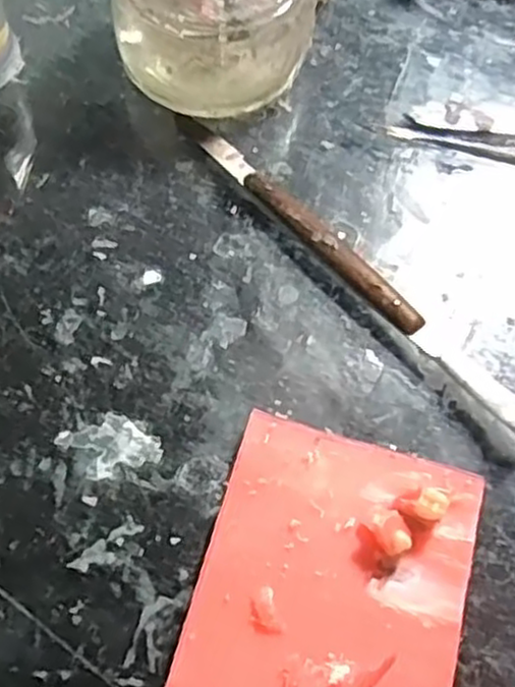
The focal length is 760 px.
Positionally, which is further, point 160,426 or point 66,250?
point 66,250

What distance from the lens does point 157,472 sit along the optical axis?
0.24 metres

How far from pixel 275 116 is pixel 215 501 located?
6.10 inches

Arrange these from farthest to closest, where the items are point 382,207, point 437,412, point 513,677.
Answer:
point 382,207
point 437,412
point 513,677

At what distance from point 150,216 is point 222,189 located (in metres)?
0.03

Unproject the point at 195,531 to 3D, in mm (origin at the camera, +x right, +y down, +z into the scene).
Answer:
(-19, 57, 232)

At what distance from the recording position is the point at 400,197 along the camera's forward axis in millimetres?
290

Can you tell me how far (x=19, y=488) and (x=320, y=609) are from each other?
9.9 centimetres

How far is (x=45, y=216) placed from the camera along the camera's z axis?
0.916 feet

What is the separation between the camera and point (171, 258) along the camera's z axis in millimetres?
273

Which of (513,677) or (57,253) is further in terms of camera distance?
(57,253)

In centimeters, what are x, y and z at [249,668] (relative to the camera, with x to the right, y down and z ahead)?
(-0.2, 9.1, 21.3)

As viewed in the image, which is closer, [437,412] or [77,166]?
[437,412]

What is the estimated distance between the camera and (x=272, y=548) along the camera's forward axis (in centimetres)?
22.7

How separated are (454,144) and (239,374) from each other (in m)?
0.13

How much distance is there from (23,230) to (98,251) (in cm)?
3.0

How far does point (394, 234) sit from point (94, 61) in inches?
5.66

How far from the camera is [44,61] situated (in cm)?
31.0

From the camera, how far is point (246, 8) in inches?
10.44

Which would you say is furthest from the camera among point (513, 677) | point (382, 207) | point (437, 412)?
point (382, 207)

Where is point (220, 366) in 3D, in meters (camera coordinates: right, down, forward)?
(-0.013, 0.008, 0.255)

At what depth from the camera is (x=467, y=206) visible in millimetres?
289

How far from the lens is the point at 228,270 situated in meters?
0.27
